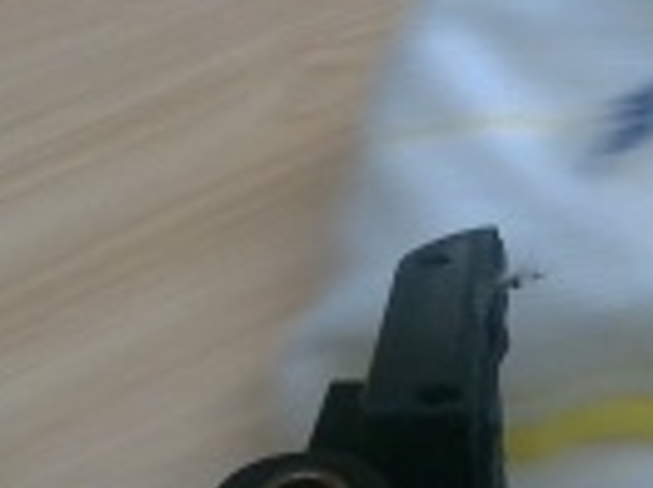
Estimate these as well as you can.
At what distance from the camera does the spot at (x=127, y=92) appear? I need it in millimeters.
The depth is 199 mm.
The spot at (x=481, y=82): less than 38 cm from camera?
Yes
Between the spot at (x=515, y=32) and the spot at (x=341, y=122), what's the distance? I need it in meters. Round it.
The distance is about 0.04 m.
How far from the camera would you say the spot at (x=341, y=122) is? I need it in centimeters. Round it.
Close to 19 cm.
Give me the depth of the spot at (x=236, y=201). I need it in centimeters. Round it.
Roughly 18 cm.
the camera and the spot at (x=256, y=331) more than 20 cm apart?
No
